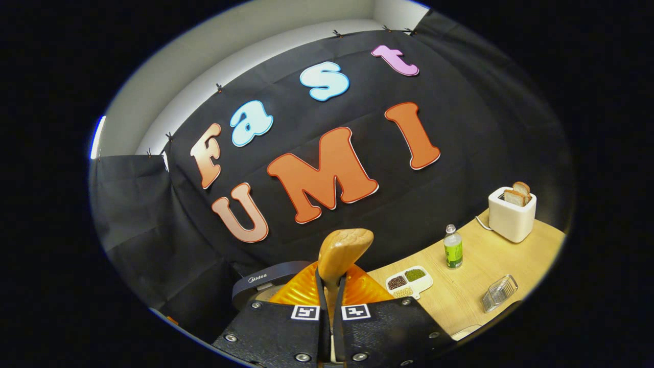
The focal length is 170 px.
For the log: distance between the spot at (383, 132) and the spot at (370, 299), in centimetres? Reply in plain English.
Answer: The distance of the spot at (383, 132) from the spot at (370, 299) is about 63.0 cm.
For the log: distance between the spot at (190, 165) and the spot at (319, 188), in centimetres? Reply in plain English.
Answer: The distance of the spot at (190, 165) from the spot at (319, 188) is about 80.3 cm.
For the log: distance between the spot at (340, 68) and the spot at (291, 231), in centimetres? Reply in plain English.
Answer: The distance of the spot at (340, 68) from the spot at (291, 231) is about 86.9 cm.
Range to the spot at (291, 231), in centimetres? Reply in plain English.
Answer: Relative to the camera, the spot at (291, 231) sits at a depth of 69.0 cm.
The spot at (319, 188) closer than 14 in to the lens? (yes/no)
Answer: No
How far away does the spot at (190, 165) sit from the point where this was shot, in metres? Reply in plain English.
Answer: From the viewpoint of this photo, the spot at (190, 165) is 0.715 m away.
